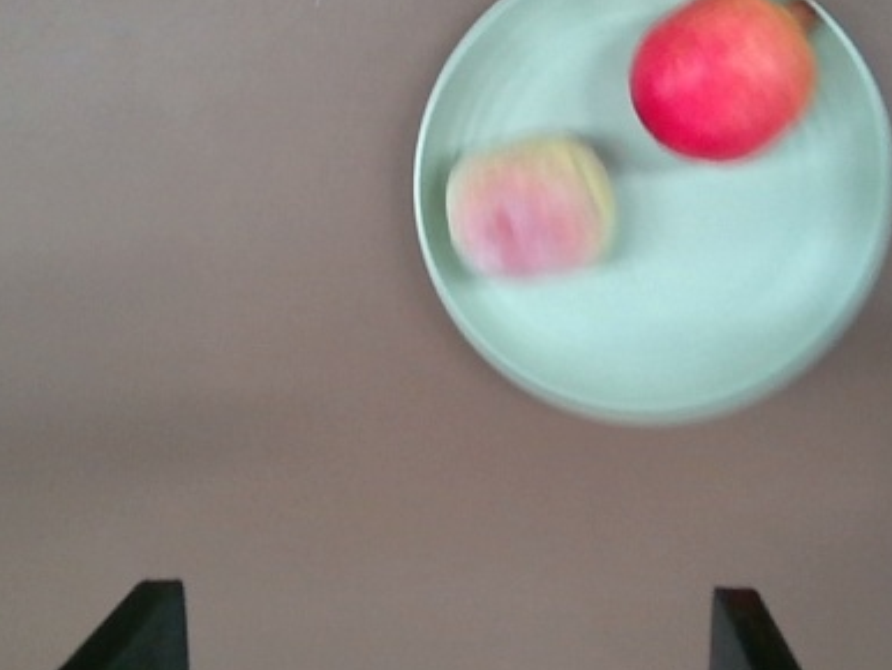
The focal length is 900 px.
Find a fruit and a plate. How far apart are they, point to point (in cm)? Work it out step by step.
Fruit: at (724, 70), depth ≈ 38.2 cm
Plate: at (745, 264), depth ≈ 45.1 cm
Difference in the image plane ≈ 8.6 cm
Depth difference = 45.1 - 38.2 = 6.9 cm
Distance = sqrt(difference in the image plane^2 + depth difference^2) = sqrt(8.6^2 + 6.9^2) = 11.0 cm
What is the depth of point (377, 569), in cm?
50.4
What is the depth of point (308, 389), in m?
0.484
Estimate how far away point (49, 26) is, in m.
0.449
